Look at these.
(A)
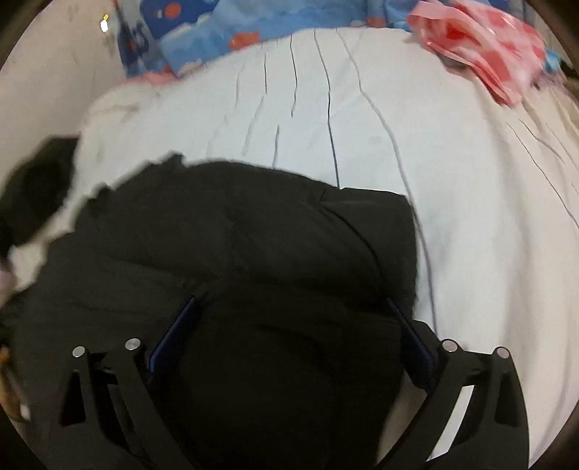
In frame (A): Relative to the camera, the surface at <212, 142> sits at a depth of 284 mm.
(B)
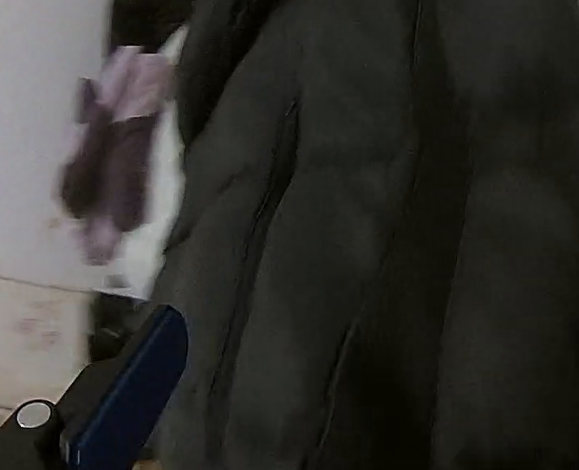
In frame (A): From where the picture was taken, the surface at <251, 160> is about 228 mm away.
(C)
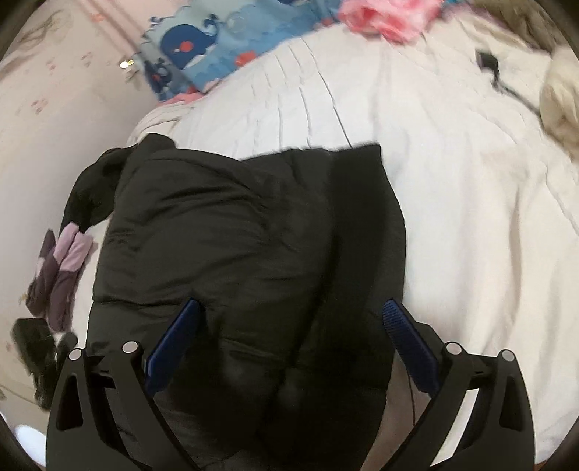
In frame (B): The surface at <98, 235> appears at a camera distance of 917 mm.
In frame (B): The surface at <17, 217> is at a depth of 1193 mm.
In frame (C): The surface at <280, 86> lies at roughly 501 mm from the camera.
